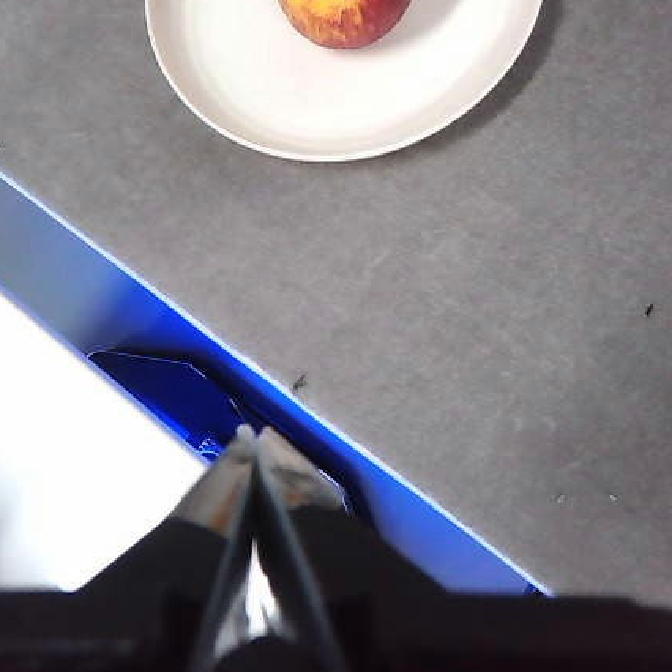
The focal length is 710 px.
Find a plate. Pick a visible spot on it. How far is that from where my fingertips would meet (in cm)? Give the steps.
Where the fingertips would meet: at (256, 451), depth ≈ 13.4 cm
Plate: at (287, 97), depth ≈ 37.5 cm
Forward = object depth - fingertip depth = 37.5 - 13.4 = 24.1 cm
Right of the fingertips ≈ 1.6 cm
Down from the fingertips ≈ -14.1 cm
Total distance = √(forward² + right² + down²) = √(24.1² + 1.6² + (-14.1)²) = 28.0 cm
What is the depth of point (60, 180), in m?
0.394
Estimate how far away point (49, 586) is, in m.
0.348
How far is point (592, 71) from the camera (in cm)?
35.0
